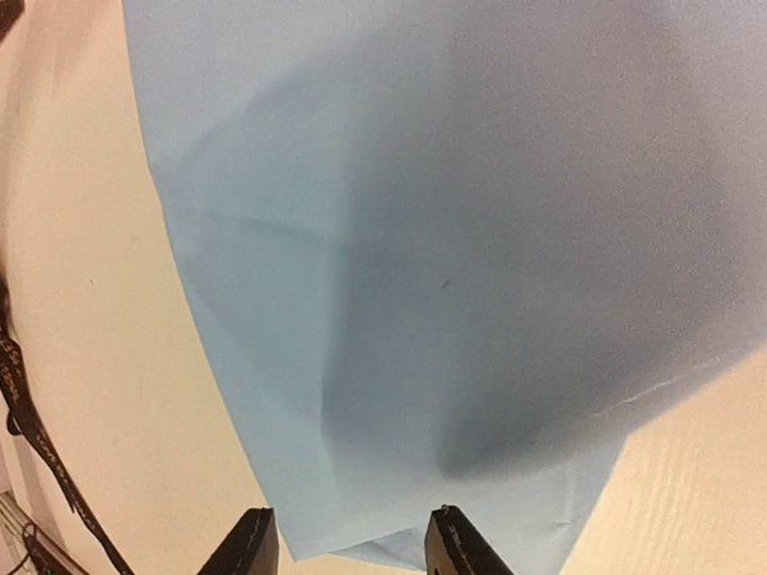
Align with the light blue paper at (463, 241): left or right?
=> right
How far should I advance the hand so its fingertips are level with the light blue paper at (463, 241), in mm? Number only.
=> 90
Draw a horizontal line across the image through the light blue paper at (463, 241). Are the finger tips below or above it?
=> below
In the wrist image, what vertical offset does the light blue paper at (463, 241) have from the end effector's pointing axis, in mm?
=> up 39
